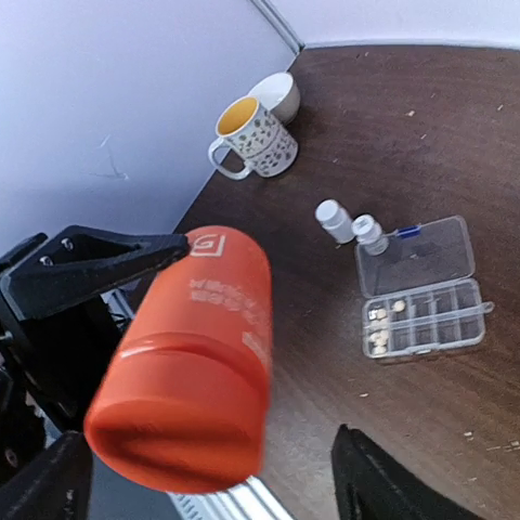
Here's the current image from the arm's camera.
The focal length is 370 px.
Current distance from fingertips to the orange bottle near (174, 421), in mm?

around 19 mm

